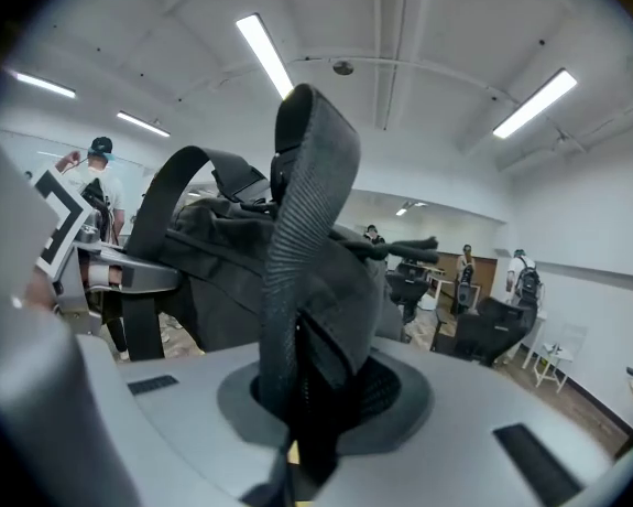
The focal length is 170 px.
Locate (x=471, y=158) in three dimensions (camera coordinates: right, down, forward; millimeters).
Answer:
(2847, -1785, 2045)

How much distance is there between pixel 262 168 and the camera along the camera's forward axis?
3048mm

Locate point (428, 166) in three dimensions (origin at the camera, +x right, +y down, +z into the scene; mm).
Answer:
(1947, -1530, 2322)

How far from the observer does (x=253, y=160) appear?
311.0 cm

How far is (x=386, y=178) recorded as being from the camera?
2529mm

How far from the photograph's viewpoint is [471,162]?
6.754ft

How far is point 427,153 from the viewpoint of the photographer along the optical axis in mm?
2298

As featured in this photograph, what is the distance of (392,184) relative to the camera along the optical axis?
8.235 feet

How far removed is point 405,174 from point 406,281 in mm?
1938

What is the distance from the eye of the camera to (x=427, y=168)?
2.328m

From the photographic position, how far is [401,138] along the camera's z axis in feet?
7.837

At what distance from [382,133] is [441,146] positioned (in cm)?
114.1

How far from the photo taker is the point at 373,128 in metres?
2.484

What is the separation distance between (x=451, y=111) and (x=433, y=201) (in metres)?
1.464

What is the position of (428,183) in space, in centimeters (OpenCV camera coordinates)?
(191.3, -121.1, 234.3)
